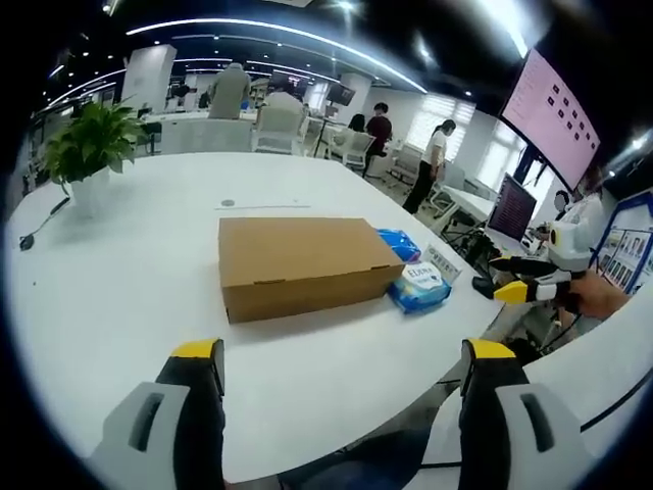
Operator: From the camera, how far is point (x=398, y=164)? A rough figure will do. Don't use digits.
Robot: four hundred twenty-five centimetres
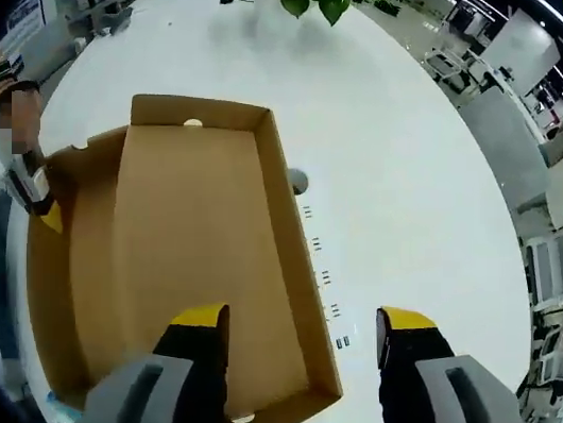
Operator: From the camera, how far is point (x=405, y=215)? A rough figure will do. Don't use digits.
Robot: thirty centimetres
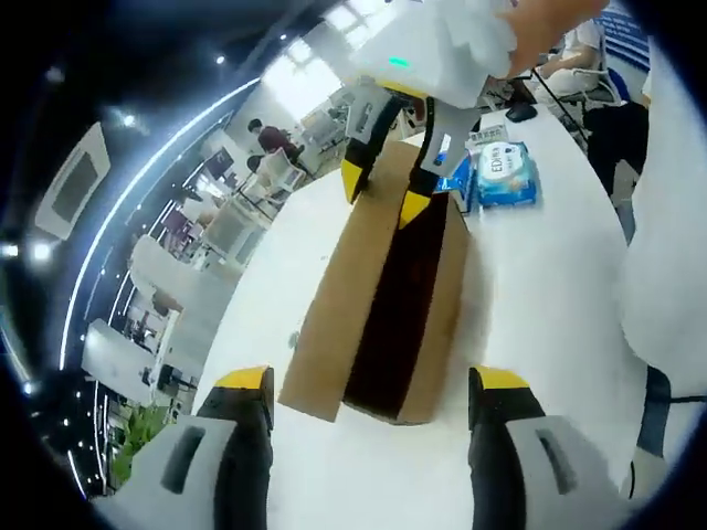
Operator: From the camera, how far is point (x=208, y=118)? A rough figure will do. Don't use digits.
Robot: three hundred forty-six centimetres
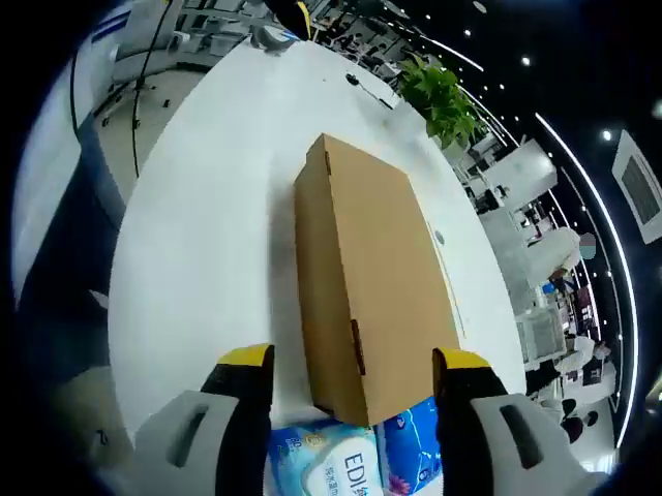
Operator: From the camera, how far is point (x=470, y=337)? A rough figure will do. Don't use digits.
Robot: forty-one centimetres
